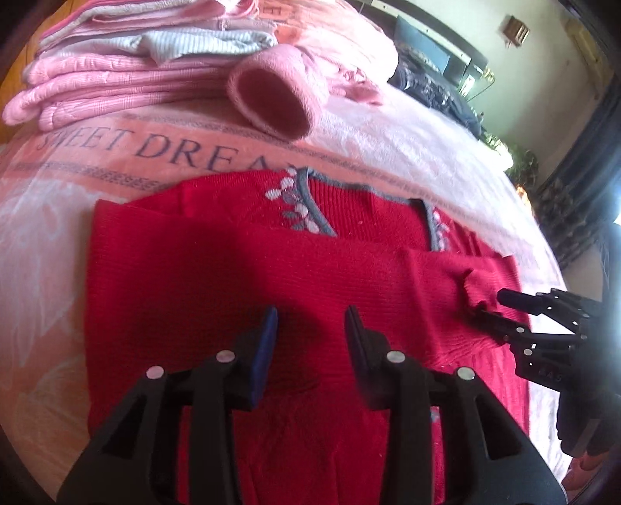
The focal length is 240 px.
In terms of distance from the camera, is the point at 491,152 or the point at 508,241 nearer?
the point at 508,241

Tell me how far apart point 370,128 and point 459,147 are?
17.63 inches

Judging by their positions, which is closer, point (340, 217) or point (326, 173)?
point (340, 217)

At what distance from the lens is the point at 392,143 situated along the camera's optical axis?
0.38m

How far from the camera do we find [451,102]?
896 millimetres

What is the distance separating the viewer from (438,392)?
64mm

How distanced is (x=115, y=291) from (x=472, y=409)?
0.18 metres

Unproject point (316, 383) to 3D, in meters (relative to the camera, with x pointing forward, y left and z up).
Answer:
(0.123, -0.003, -0.072)

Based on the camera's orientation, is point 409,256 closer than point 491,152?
Yes

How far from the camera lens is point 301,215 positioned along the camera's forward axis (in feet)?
0.64

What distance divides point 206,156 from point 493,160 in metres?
1.25

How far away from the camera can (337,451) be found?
0.348ft

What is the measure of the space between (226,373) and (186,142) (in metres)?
0.23

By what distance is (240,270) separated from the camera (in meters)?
0.14

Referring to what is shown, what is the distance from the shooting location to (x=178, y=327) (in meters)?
0.12

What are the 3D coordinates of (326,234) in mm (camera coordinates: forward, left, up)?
(194, -12, 18)

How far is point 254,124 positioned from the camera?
256 mm

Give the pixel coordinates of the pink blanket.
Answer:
(62, 218)

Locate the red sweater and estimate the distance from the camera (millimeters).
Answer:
(217, 280), 135 millimeters
